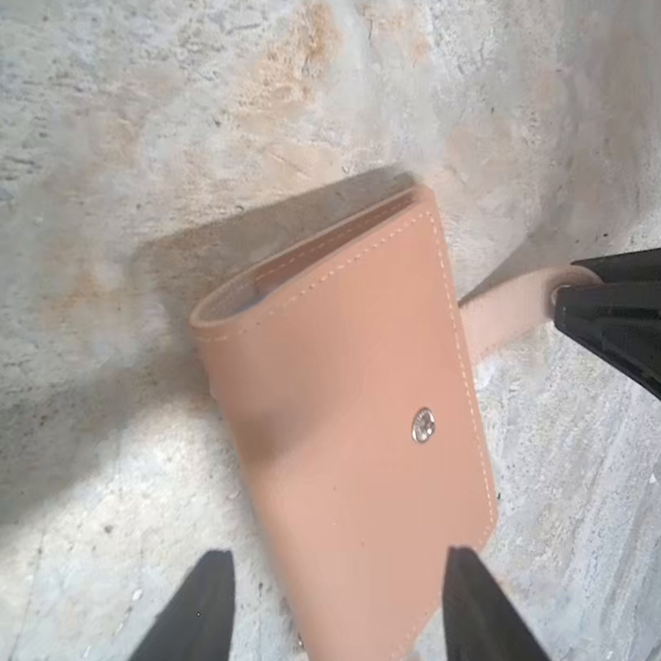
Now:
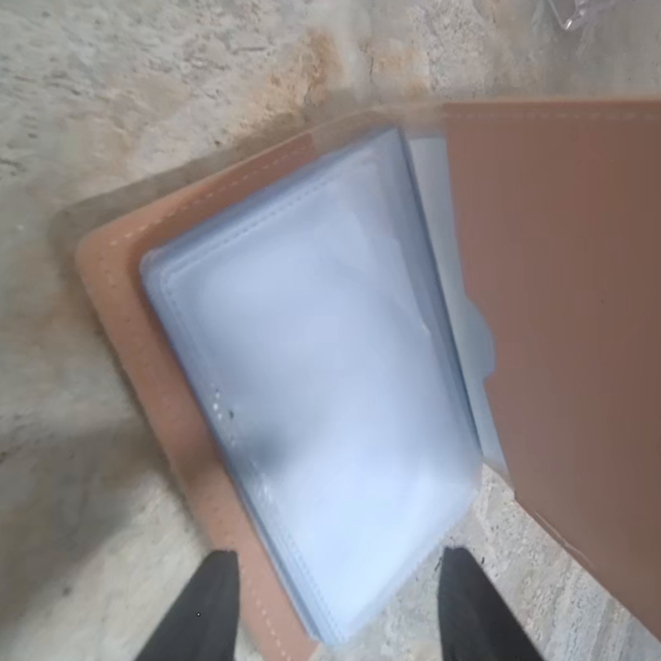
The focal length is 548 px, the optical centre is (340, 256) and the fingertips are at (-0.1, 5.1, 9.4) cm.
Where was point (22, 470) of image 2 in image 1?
[61, 429]
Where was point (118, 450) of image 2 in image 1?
[143, 410]
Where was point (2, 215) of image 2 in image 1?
[23, 210]
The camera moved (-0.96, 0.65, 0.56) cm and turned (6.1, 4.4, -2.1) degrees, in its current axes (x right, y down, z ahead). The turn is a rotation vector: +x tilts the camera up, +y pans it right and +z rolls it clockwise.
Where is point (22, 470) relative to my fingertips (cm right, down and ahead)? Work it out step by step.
In image 1: (61, 429)
Lens distortion: small
With the camera's turn undone = (61, 429) rotated by (-6.1, -4.4, 2.1) degrees = (-15, 493)
Parallax in x = -15 - 22 = -37 px
Pixels from centre = -15 - 340 = -355 px
Depth = (focal length * move right - pixels from centre * move ahead) / parallax = (548 * (-0.96) - (-355) * 0.56) / (-37) = (-526.08 - (-198.8)) / (-37) = -327.28 / (-37) = 8.8 cm
Right of the camera ~ -5.1 cm
Down from the camera ~ 3.2 cm
Offset = (right, down, depth) - fingertips = (-5.1, 3.2, 8.8) - (-0.1, 5.1, 9.4) = (-5.0, -1.9, -0.6) cm
Between the fingers? no
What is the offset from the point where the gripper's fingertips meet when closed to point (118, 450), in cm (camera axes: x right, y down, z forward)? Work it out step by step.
In image 1: (143, 410)
Lens distortion: small
With the camera's turn undone = (143, 410) rotated by (-6.1, -4.4, 2.1) degrees = (79, 473)
Parallax in x = 79 - 118 = -39 px
Pixels from centre = 79 - 340 = -261 px
Depth = (focal length * move right - pixels from centre * move ahead) / parallax = (548 * (-0.96) - (-261) * 0.56) / (-39) = (-526.08 - (-146.16)) / (-39) = -379.92 / (-39) = 9.7 cm
Right of the camera ~ -3.9 cm
Down from the camera ~ 3.2 cm
Offset = (right, down, depth) - fingertips = (-3.9, 3.2, 9.7) - (-0.1, 5.1, 9.4) = (-3.8, -1.9, 0.3) cm
Between the fingers? maybe
